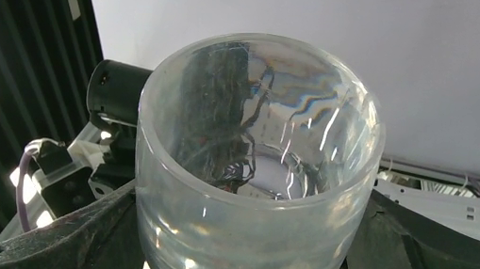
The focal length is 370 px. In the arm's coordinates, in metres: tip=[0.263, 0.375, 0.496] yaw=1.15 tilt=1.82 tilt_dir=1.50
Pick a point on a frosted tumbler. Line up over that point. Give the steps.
Frosted tumbler: pixel (260, 146)
Going straight down, the gripper lands at: (248, 171)
Offset right in the picture ~ 0.010 m
Offset up in the picture ~ -0.008 m (measured in the arm's xy plane; from this camera angle, the point appears above the landing spot)
Picture right, in the arm's axes = (cos(yaw), sin(yaw)) = (cos(1.15), sin(1.15)) = (0.408, 0.913)
Picture up, in the arm's axes = (-sin(yaw), cos(yaw)) = (-0.913, 0.408)
Move = offset right * picture right + offset up * picture up = 0.010 * (0.408, 0.913) + (-0.008) * (-0.913, 0.408) = (0.011, 0.006) m
Target = tip + move = (0.263, 0.375) + (0.011, 0.006) = (0.274, 0.381) m
Distance to move = sqrt(0.011**2 + 0.006**2) = 0.013 m
Lined up before the move (within 0.02 m)? 0.013 < 0.02, so yes
